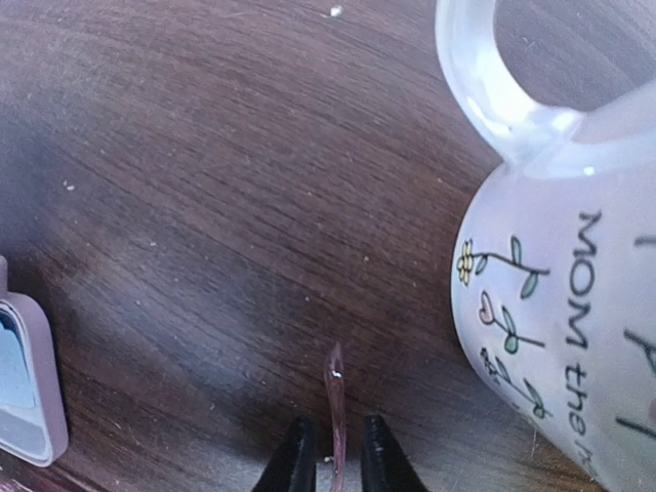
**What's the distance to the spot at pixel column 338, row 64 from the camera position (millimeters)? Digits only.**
102

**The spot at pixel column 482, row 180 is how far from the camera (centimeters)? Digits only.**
10.3

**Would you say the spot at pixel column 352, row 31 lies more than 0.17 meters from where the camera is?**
No.

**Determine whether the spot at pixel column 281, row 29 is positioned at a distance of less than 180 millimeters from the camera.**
Yes.

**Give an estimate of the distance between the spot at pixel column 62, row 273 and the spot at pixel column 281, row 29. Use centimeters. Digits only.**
11.6

